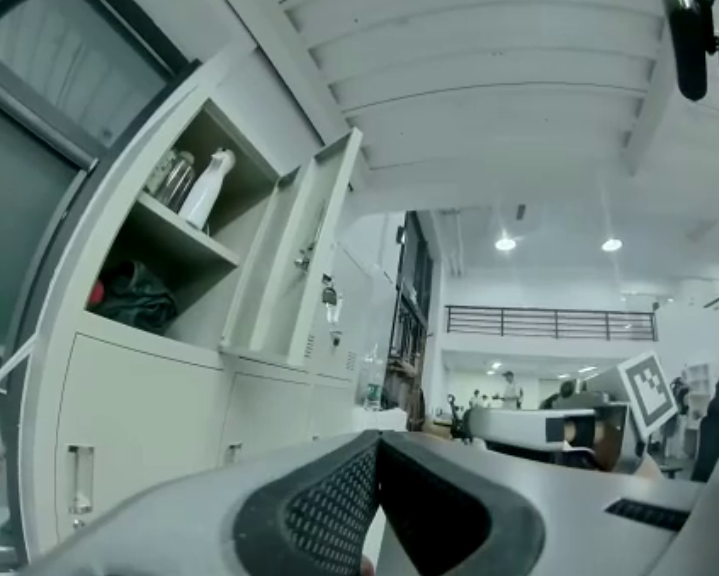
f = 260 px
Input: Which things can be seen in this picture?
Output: There are metal lockers, a white bottle, a dark bundle, keys, a railing, ceiling lights and a panel with a black-and-white square marker.
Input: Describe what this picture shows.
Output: A gripper camera looks up at pale lockers, one of them open with items on its shelves, inside a large white room with a balcony and people in the background.
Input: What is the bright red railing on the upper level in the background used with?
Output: The railing on the upper level is dark, not bright red, and it runs along the edge of a balcony.
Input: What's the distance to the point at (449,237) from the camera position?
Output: About 538.6 centimetres
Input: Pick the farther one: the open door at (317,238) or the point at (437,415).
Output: The point at (437,415)
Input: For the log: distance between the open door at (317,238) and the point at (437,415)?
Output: About 583.7 centimetres
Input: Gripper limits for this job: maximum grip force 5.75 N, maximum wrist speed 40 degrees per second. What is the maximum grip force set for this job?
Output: The maximum grip force is 5.75 N.
